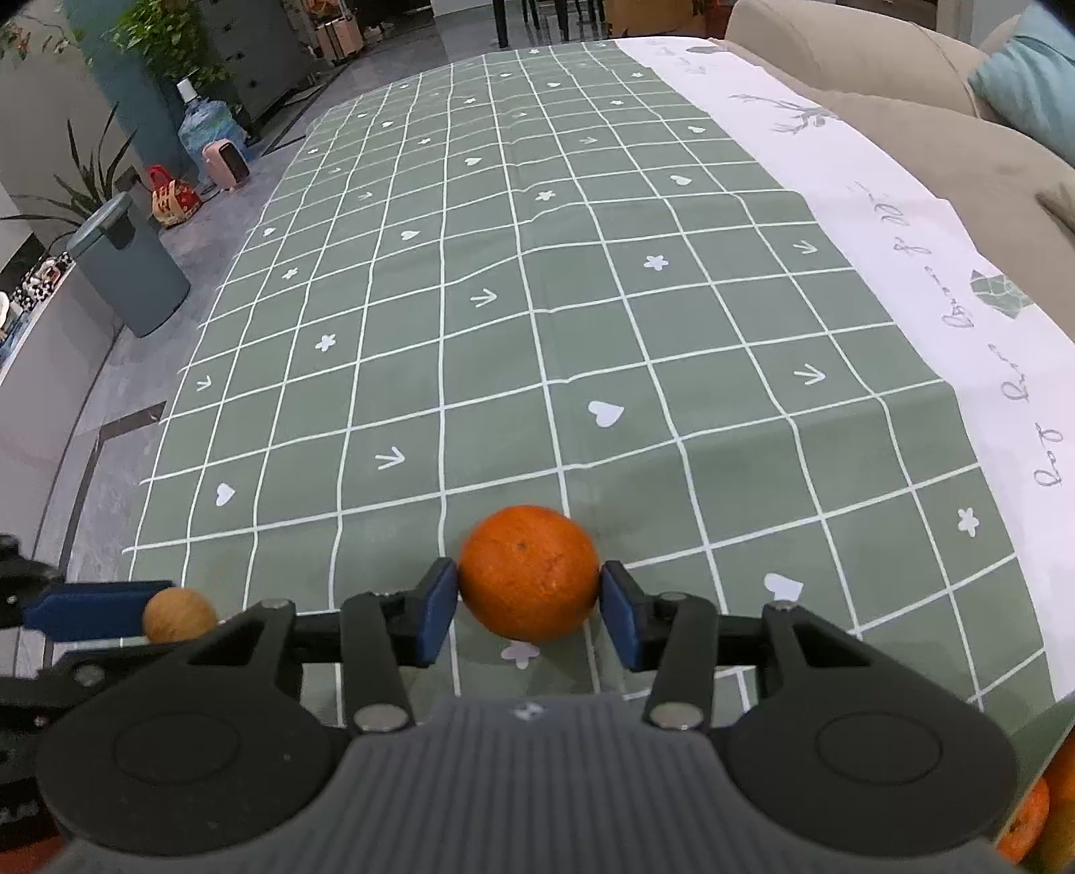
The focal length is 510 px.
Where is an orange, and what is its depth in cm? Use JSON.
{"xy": [529, 572], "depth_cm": 13.1}
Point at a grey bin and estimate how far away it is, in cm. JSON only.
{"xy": [128, 269], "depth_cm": 98.9}
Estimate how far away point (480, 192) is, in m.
0.338
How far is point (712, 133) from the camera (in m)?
0.348
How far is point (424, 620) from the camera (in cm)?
9.8
